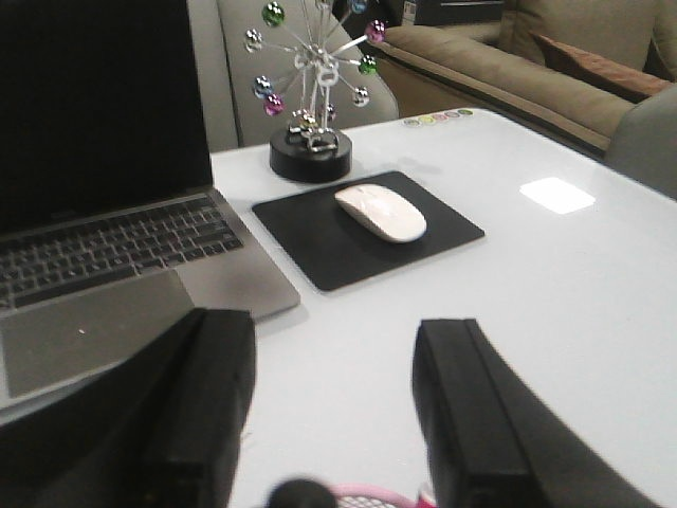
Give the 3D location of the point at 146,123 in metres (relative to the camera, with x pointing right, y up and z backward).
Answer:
(-0.192, 0.107, -0.519)

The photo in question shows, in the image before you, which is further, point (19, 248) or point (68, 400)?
point (19, 248)

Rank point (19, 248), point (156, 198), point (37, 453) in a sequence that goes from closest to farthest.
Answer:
1. point (37, 453)
2. point (19, 248)
3. point (156, 198)

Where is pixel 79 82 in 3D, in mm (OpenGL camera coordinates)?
(-236, 135, -475)

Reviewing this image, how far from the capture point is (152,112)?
51.8cm

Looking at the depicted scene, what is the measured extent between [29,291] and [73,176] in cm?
12.7

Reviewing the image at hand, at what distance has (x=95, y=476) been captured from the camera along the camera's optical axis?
66mm

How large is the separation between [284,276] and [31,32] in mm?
298

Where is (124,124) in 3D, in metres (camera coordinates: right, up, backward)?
(-0.209, 0.103, -0.509)

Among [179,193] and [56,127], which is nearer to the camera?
[56,127]

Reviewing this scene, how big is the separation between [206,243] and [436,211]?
0.856ft

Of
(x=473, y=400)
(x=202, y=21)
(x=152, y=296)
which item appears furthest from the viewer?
(x=202, y=21)

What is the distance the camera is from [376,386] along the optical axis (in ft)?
1.264

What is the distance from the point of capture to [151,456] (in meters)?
0.077

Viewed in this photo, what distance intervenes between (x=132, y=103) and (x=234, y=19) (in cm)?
37.7

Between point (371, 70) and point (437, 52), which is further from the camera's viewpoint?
point (437, 52)

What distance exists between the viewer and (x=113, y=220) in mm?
517

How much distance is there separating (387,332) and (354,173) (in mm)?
282

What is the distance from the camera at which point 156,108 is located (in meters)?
0.518

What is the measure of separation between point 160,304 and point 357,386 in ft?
0.571

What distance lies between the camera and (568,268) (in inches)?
20.66

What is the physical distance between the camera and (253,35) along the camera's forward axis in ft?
1.822

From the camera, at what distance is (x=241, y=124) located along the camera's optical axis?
0.852 m
